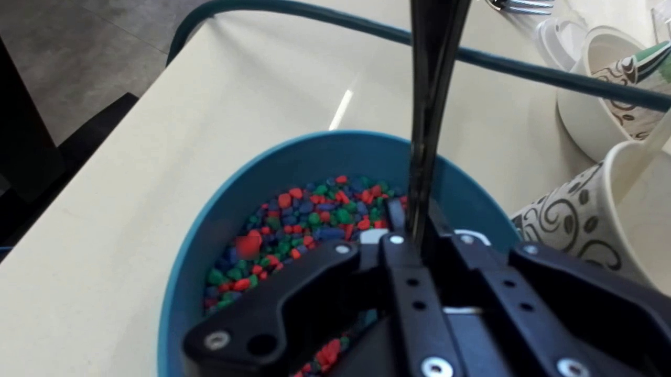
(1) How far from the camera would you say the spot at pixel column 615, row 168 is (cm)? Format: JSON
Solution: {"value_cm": 18.6}
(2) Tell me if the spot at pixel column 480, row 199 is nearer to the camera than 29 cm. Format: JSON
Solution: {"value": true}
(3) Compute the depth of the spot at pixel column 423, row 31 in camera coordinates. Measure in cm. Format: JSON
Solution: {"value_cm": 13.0}
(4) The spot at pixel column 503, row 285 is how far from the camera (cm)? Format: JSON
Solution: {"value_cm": 9.6}
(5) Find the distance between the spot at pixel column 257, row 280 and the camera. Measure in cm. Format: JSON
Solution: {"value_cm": 17.1}
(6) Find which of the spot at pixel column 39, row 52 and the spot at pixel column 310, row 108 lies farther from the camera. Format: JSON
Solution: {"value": "spot at pixel column 39, row 52"}
